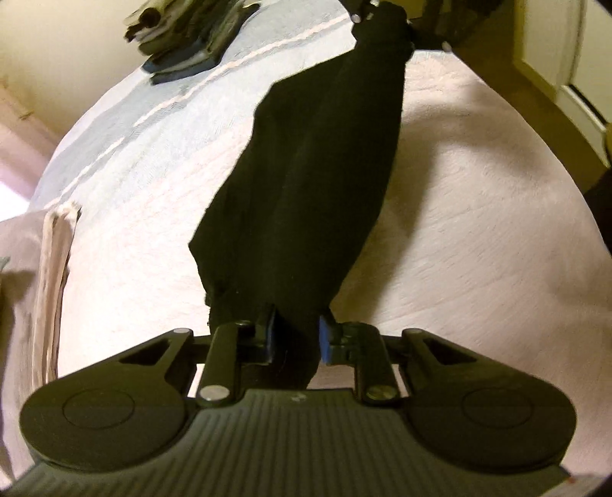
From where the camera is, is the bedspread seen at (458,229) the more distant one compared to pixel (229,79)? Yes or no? no
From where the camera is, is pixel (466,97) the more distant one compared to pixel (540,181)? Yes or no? yes
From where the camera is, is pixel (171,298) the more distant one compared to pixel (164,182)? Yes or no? no
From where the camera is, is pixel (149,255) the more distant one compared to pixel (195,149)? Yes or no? no
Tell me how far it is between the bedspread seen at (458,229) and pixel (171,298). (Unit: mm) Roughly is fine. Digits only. 312
